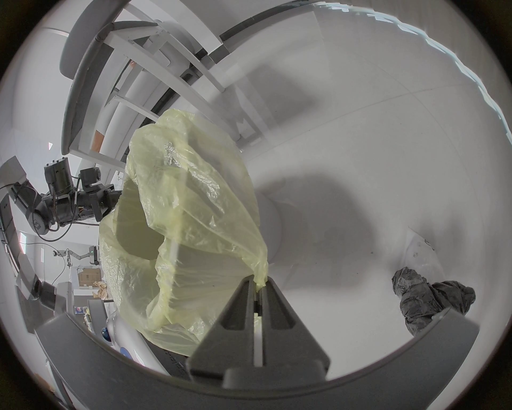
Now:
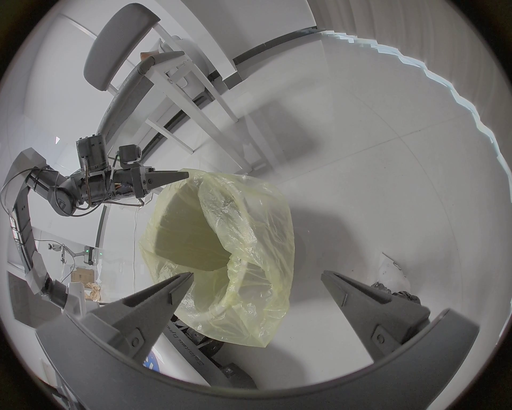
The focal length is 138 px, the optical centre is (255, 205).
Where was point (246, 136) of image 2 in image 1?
[232, 104]
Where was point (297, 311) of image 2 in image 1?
[297, 306]
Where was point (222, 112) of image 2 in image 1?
[209, 85]
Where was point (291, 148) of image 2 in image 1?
[284, 108]
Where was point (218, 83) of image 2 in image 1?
[205, 60]
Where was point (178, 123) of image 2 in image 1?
[167, 104]
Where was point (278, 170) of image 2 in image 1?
[268, 134]
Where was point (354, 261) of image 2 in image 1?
[369, 242]
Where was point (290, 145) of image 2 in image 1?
[282, 105]
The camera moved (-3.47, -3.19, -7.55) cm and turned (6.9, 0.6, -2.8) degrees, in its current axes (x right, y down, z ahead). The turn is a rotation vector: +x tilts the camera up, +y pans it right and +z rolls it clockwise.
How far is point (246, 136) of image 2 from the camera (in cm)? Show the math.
In image 1: (232, 104)
Lens distortion: too large to triangulate
Depth by eye ≈ 58.4 cm
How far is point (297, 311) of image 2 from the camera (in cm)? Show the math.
In image 1: (297, 306)
Lens distortion: too large to triangulate
Depth by eye ≈ 28.5 cm
